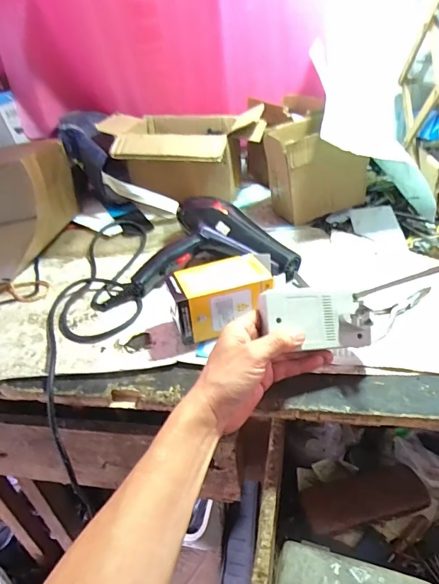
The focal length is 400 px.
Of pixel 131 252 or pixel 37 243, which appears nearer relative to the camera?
pixel 37 243

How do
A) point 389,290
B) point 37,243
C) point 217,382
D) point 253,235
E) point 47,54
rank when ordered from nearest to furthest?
point 217,382
point 389,290
point 253,235
point 37,243
point 47,54

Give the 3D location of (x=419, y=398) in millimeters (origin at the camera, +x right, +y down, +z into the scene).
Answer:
(199, 106, 396)

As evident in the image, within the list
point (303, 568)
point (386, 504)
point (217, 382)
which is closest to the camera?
point (217, 382)

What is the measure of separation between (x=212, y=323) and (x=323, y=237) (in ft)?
0.935

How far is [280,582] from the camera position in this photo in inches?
15.65

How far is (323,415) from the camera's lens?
402 mm

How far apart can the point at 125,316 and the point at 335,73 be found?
2.156 ft

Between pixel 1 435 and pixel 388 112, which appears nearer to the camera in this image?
pixel 1 435

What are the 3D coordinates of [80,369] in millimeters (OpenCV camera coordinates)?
(-169, 94, 484)

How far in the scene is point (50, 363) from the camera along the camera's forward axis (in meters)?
0.476

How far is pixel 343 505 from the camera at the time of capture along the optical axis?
1.515 ft

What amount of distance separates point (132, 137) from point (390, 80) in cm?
53.6

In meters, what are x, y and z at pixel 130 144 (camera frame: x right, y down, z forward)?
(-0.164, -0.273, 0.739)

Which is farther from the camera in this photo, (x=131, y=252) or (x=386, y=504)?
(x=131, y=252)

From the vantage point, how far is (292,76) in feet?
2.774

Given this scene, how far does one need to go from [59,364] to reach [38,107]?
68.0 cm

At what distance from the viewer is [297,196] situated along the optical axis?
659 millimetres

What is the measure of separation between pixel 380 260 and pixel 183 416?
387mm

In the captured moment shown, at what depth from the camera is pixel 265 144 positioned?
0.683m

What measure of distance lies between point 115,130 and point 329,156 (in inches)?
16.64

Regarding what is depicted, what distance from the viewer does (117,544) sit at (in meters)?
0.272

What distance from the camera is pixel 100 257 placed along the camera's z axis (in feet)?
2.268
